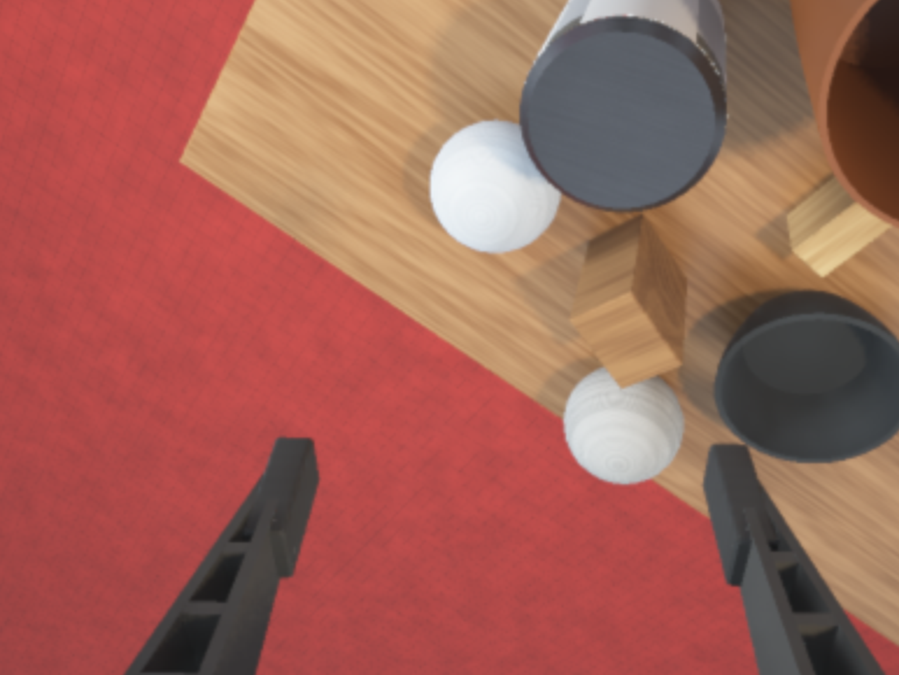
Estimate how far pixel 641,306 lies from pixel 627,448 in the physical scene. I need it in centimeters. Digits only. 9.9
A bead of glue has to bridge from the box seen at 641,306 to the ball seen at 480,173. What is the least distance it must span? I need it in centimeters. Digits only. 3.0
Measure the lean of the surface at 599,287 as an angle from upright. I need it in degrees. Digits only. 0
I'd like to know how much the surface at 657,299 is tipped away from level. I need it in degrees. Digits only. 90
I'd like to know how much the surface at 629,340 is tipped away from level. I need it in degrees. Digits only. 0
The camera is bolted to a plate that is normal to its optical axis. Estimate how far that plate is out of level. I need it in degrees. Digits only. 40
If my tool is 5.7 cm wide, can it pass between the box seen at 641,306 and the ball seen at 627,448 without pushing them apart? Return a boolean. false
